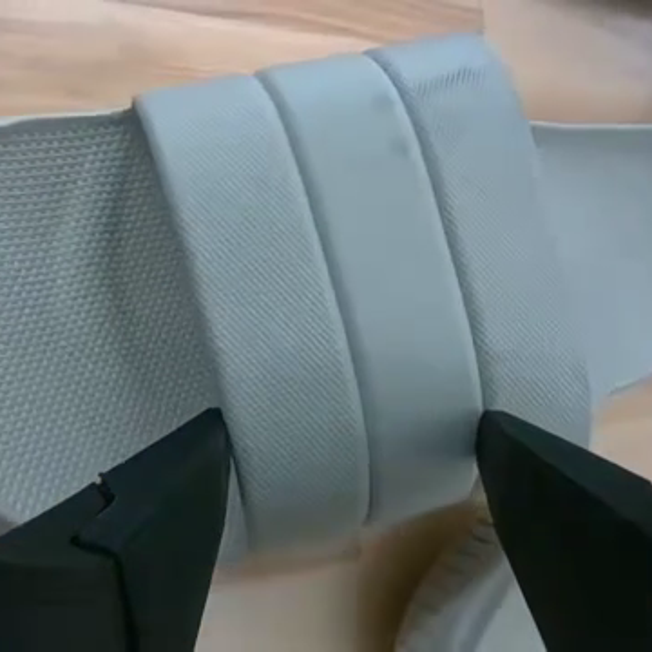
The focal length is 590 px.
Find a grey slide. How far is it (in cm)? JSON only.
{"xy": [301, 245], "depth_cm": 10.7}
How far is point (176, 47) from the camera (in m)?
0.162
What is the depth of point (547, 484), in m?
0.081
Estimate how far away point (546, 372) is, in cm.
11.6
